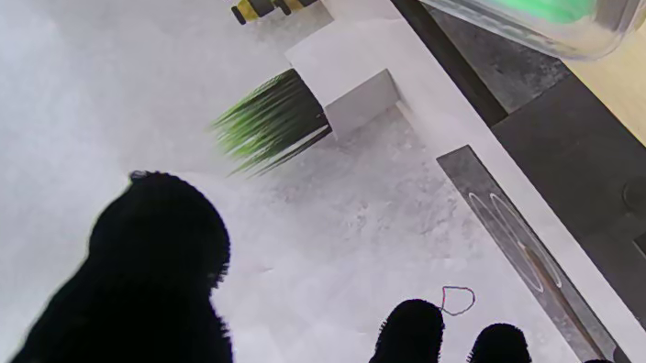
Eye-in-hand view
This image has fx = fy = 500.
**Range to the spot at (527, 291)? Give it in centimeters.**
40.9 centimeters

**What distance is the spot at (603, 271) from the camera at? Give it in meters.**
0.394 meters

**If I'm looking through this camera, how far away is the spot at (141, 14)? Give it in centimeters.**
68.2 centimeters

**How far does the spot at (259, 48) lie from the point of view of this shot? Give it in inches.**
23.7 inches

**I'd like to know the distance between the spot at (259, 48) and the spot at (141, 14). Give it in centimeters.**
17.3 centimeters

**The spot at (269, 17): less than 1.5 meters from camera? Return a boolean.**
true

